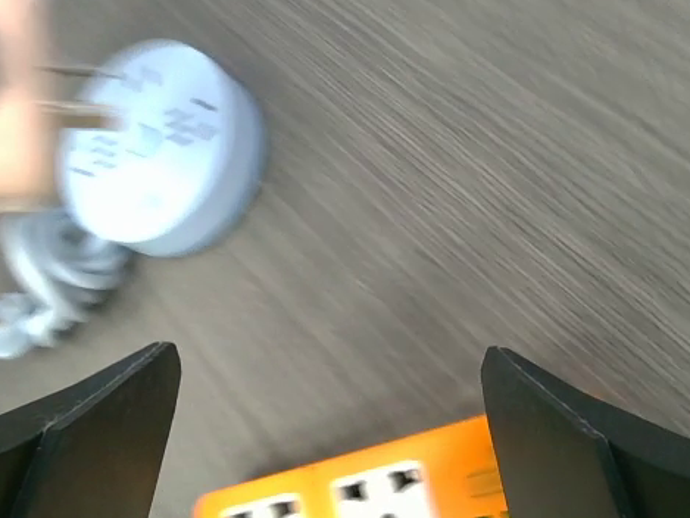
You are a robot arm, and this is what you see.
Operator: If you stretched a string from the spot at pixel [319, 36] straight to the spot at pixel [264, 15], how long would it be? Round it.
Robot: Straight line: 4 cm.
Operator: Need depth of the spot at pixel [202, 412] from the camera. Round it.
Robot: 27 cm from the camera.
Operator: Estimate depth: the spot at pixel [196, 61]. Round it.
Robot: I'd say 27 cm.
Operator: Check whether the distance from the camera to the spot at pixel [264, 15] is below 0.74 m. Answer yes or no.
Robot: Yes
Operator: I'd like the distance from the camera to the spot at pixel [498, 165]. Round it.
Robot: 23 cm from the camera.
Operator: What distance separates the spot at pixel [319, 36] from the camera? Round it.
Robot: I'd estimate 28 cm.
